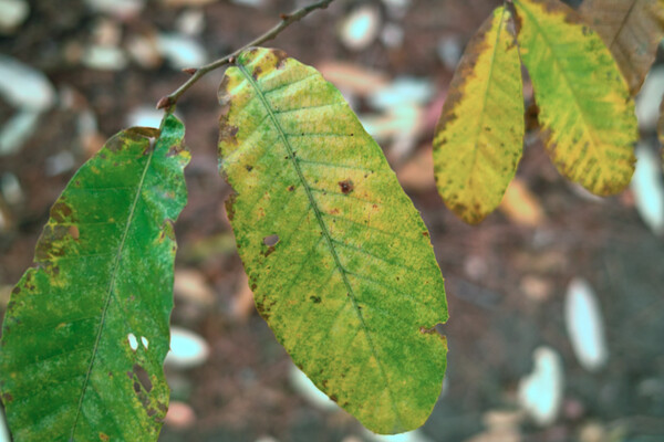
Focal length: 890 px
Along the viewing direction, how far away is the yellow leaf near (480, 124) in cm? Just the number. 29.9
How far off is the green leaf near (332, 243) from whoever took this picture in cm? Just the number. 27.0
Compute the depth of the leaf midrib near (327, 235) in camera coordinates. I need it in cm. Just the number. 27.1
Given 50 cm, is the spot at pixel (45, 354) nearer the camera than that? True or false? true
What's the camera depth reading for the spot at pixel (331, 297) in cm? Just the number. 27.0
How much distance lies between the yellow leaf near (480, 124) and the leaf midrib near (327, 235), point to point in cm? Just the number. 7.0
